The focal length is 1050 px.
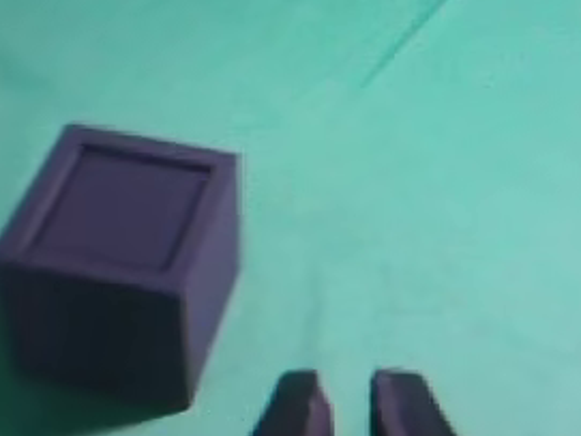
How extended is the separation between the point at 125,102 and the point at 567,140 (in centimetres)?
25.5

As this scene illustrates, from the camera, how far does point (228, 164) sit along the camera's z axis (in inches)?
18.06

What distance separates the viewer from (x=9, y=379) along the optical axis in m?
0.482

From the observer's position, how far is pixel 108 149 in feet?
1.530

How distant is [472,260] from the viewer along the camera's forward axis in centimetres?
53.7

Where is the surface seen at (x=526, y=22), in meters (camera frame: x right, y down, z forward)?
(0.153, -0.126, 0.668)

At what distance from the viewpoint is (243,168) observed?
57.5 centimetres

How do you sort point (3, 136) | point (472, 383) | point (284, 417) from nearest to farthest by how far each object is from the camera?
point (284, 417), point (472, 383), point (3, 136)

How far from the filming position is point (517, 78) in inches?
24.86

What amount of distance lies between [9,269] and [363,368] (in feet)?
0.543

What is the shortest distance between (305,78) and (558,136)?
0.153 meters

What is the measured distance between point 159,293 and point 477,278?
18.3cm

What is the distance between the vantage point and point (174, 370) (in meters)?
0.454

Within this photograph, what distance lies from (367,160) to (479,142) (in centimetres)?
6.7

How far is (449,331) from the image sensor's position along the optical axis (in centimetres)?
50.7

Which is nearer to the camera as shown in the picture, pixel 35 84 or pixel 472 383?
pixel 472 383

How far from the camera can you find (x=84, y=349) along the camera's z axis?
0.456m

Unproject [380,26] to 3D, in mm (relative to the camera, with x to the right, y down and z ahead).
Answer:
(57, -122, 661)

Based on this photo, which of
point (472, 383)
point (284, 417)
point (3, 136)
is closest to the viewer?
point (284, 417)

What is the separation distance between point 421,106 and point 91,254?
0.255 metres

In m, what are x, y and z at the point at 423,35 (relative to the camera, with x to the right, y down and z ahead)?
(0.084, -0.116, 0.657)

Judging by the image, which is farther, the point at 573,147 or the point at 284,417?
the point at 573,147
